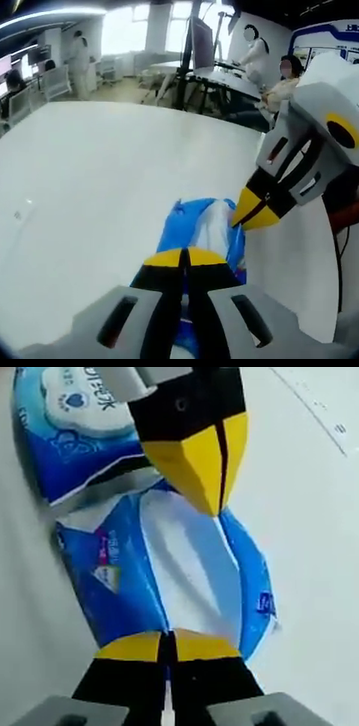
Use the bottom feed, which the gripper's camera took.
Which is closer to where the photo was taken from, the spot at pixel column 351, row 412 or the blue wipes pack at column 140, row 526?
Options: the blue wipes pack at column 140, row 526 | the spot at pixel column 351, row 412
the blue wipes pack at column 140, row 526

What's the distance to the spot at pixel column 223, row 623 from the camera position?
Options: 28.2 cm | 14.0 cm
14.0 cm

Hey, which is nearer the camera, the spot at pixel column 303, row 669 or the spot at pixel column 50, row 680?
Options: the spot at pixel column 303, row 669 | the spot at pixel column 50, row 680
the spot at pixel column 50, row 680

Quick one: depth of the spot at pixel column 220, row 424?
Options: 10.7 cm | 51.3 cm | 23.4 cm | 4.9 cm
10.7 cm

